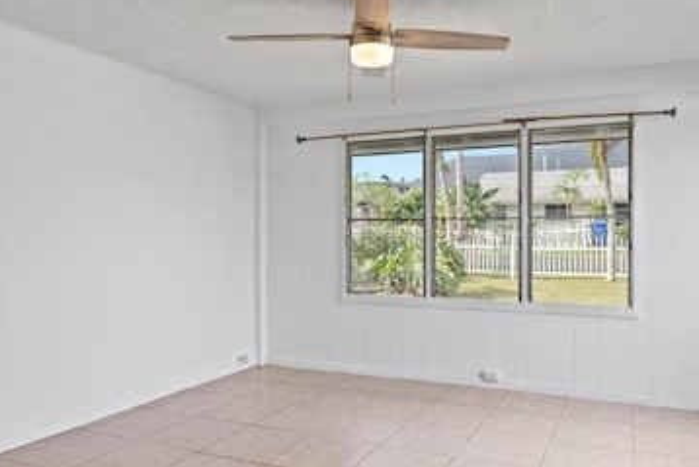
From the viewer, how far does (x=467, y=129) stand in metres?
4.61

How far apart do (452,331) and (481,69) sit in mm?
2243

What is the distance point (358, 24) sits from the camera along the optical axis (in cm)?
245

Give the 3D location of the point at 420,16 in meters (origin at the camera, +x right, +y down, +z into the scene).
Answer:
(0.44, -1.28, 3.11)

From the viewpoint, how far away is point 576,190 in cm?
419

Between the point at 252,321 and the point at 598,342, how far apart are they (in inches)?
131

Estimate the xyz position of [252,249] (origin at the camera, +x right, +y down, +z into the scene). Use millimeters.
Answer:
(-941, 156, 5585)

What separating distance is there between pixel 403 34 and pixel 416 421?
2.61 meters

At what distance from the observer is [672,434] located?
326 cm

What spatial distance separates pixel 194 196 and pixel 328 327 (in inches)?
68.6

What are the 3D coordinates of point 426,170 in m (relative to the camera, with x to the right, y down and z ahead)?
(0.74, -0.58, 4.85)

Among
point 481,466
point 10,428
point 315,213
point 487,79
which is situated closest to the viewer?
point 481,466

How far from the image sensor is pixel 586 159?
417 cm

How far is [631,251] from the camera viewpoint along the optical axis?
12.8ft

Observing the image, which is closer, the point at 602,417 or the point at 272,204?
the point at 602,417

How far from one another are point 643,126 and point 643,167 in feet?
1.05

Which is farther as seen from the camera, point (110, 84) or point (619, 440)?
point (110, 84)

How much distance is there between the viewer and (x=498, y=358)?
4.43 m

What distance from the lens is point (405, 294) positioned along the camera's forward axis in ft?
16.3

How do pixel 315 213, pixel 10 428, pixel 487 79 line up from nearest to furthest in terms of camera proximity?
1. pixel 10 428
2. pixel 487 79
3. pixel 315 213

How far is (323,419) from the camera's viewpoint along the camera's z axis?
3.90 m

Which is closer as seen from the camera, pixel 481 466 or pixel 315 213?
pixel 481 466

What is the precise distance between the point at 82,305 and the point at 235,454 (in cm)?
157
